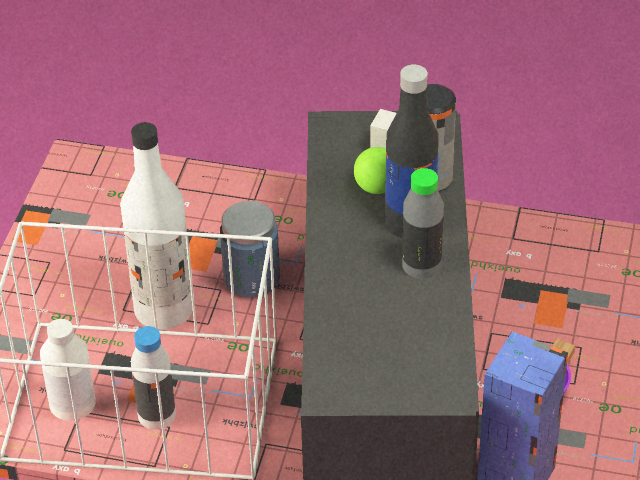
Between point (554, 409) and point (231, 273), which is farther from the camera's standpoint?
point (231, 273)

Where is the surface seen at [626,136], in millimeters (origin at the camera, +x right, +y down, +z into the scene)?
(631, -213, 3834)

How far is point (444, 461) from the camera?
81.70 inches

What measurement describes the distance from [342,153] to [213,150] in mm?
1527

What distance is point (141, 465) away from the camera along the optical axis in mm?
2196

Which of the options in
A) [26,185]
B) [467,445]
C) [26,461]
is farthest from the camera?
[26,185]

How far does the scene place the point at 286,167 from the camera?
3.786 m

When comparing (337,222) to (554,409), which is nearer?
(554,409)

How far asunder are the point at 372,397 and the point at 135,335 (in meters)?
0.299

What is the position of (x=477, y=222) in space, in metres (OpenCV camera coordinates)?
(0.209, -0.023, 2.475)

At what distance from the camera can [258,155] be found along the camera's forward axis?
3.813 metres

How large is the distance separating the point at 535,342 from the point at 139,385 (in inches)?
18.57

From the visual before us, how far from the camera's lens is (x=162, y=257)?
7.414 ft

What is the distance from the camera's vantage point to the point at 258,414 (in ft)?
7.149

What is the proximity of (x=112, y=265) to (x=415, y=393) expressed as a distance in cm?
55.7

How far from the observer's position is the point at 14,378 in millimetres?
2296

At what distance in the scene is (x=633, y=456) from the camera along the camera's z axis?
2.193 metres
